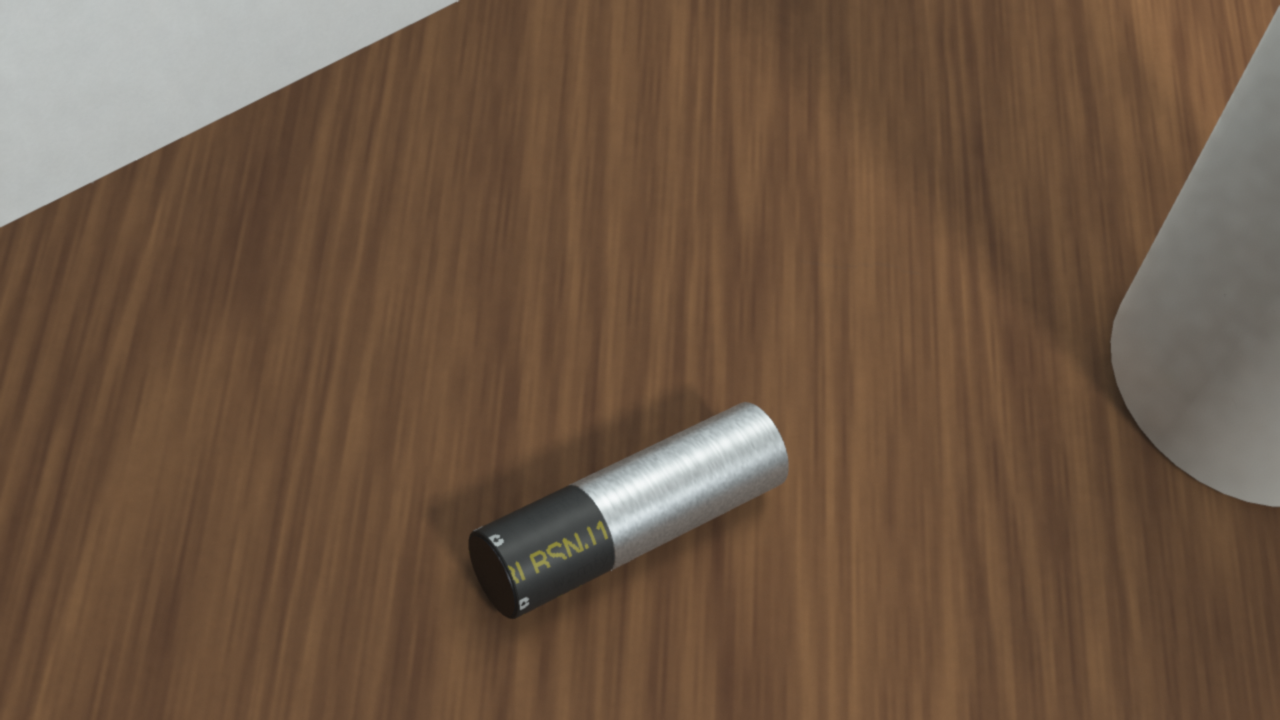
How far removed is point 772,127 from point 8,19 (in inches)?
5.41

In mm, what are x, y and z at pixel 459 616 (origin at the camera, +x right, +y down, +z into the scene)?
(-27, 38, 289)

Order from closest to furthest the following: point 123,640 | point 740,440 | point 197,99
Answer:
point 123,640 → point 740,440 → point 197,99

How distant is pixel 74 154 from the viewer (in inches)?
12.12

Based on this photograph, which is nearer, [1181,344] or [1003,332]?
[1181,344]

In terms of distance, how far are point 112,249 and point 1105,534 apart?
6.59 inches

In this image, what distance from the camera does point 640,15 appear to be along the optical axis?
36.0 cm

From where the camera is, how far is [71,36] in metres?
0.285

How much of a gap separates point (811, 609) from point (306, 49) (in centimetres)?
12.7

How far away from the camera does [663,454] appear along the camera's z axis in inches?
11.62

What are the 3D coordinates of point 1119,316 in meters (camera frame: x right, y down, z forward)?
(0.083, -0.008, 0.339)

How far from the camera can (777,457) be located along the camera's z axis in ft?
0.986

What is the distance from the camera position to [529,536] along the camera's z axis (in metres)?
0.282

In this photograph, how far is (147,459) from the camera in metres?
0.293

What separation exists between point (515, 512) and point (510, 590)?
0.041 feet

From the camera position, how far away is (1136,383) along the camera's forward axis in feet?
1.078

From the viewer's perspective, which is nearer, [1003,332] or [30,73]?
[30,73]
